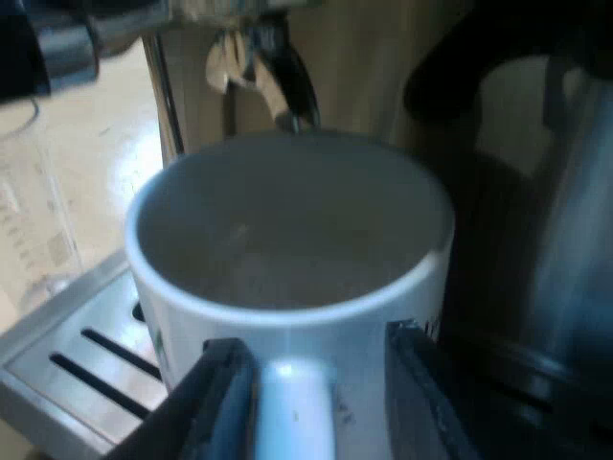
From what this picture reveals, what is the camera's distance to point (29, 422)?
0.215m

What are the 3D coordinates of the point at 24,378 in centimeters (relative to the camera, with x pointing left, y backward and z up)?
(11.2, -22.7, -5.3)

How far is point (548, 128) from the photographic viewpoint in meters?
0.172

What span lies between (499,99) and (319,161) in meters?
0.059

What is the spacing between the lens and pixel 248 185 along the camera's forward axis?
0.633 ft

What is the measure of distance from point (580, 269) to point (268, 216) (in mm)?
105

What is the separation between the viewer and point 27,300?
12.68 inches

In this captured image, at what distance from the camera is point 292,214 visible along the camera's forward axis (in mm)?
202

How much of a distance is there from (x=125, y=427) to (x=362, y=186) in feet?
0.389

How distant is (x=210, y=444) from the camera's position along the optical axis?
8.8 centimetres

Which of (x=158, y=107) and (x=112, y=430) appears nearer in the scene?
(x=112, y=430)

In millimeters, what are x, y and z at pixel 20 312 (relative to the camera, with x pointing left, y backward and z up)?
(164, -329, -40)

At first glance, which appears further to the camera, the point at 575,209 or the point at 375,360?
the point at 575,209

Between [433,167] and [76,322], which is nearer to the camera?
[433,167]

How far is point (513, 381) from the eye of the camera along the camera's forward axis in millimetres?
221

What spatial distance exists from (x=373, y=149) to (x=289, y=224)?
0.038 m

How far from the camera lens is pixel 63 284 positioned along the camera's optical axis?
0.313 m

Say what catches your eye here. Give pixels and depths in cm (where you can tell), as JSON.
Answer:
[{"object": "drip tray", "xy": [86, 355], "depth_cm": 23.5}, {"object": "spouts", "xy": [259, 67], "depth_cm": 15.8}, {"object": "measuring glass", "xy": [29, 220]}, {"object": "handle", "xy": [296, 402], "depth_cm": 12.0}, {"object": "mug", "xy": [287, 240]}]
